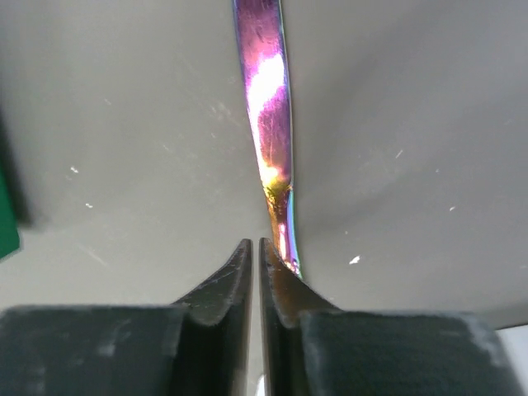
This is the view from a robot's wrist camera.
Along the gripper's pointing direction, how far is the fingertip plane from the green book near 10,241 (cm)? about 1.7 cm
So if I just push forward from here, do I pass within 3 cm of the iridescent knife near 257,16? no
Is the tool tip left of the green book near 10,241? no
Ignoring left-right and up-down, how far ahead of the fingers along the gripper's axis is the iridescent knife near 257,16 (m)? about 0.054 m
